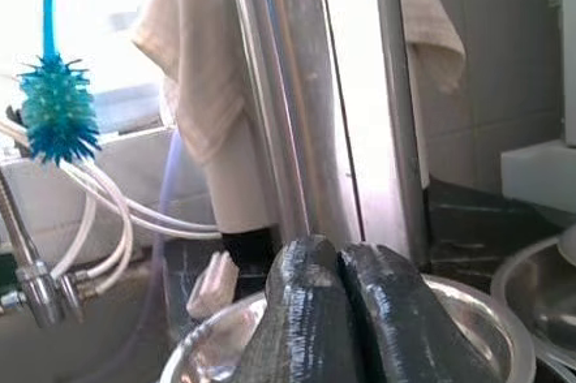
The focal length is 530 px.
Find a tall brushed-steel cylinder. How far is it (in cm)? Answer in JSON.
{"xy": [318, 5], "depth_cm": 32.4}
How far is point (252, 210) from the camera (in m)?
0.47
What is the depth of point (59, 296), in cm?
41.6
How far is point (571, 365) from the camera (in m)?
0.20
